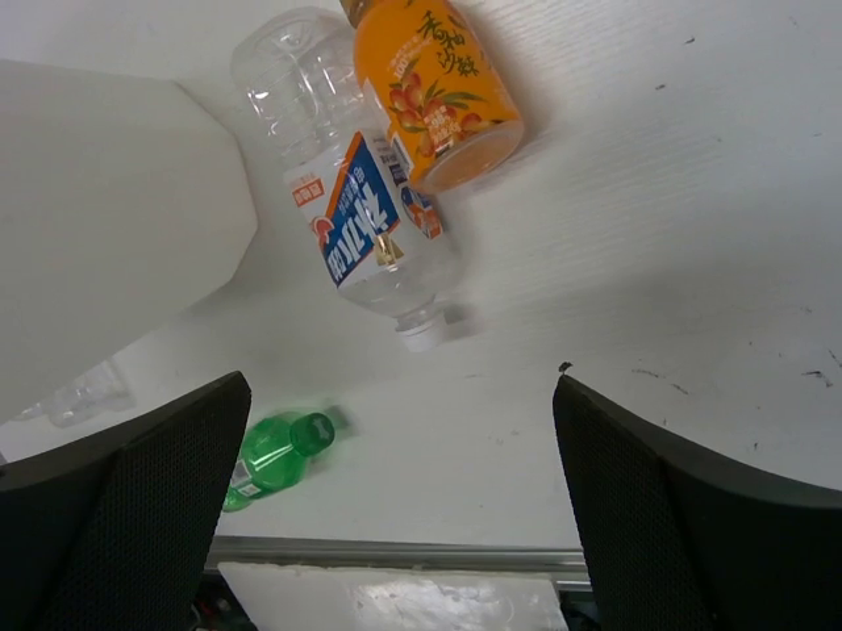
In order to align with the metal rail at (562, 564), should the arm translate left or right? Right!
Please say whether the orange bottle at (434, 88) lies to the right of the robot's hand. Yep.
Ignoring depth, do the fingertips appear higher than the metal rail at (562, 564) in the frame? Yep.
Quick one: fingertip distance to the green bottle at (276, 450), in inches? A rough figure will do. 12 in away.
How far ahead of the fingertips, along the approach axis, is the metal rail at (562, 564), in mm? Roughly 27 mm ahead of the tips.
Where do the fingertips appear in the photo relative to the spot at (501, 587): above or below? The fingertips appear above the spot at (501, 587) in the photo.
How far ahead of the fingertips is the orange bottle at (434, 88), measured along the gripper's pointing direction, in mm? The orange bottle at (434, 88): 144 mm.
